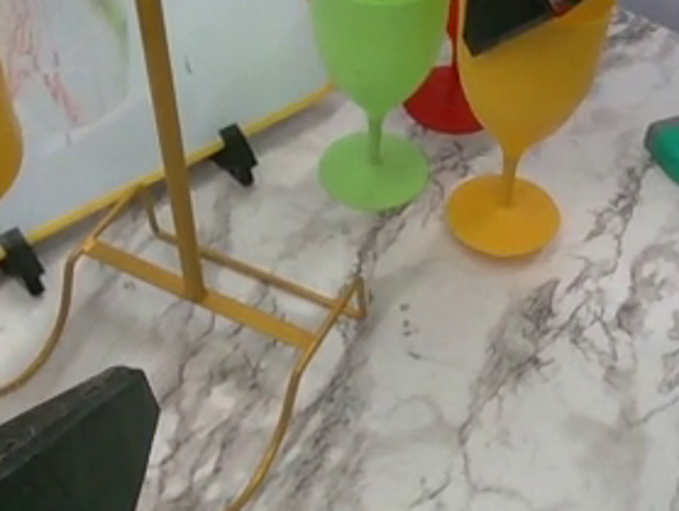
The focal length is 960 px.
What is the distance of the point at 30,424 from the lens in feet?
0.403

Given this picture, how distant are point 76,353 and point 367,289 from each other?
173 millimetres

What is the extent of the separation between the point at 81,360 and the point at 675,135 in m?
0.424

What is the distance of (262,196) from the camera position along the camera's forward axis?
0.652m

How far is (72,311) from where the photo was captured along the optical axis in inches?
23.29

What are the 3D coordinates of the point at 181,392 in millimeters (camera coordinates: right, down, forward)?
(-87, 77, 555)

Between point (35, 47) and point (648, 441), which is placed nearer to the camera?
point (35, 47)

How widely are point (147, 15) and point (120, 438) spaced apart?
28.4 centimetres

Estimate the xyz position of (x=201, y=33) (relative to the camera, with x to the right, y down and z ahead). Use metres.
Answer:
(-0.087, -0.143, 0.636)

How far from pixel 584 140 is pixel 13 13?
1.368 feet

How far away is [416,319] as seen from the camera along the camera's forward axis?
0.587m

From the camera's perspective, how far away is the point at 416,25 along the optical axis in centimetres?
53.2

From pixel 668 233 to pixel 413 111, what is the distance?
202 mm

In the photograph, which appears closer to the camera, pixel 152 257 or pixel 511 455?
pixel 511 455

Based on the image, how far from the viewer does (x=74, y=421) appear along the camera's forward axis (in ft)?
0.418

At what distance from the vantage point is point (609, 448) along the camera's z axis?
0.527 meters

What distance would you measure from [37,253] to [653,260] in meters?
0.389

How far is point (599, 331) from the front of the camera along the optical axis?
578 millimetres

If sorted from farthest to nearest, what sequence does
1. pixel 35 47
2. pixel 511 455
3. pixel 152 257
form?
pixel 152 257, pixel 511 455, pixel 35 47

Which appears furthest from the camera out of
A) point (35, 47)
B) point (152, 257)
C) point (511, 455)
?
point (152, 257)

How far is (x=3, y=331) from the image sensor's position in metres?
0.582

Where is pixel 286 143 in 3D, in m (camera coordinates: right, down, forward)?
(-0.035, -0.078, 0.684)
